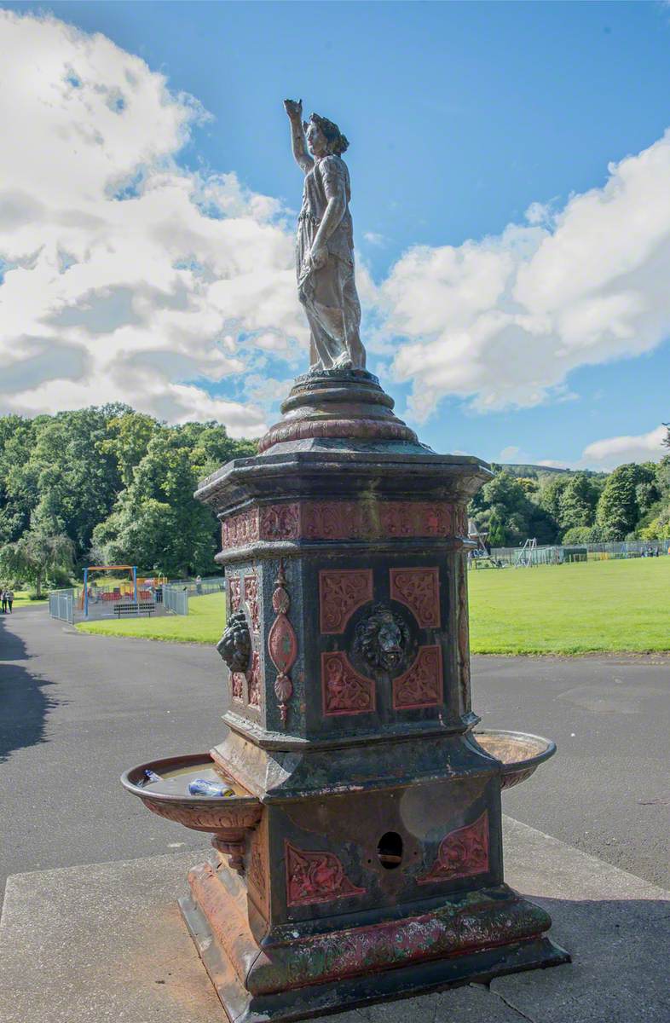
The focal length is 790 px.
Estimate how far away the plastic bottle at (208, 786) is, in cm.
350.0
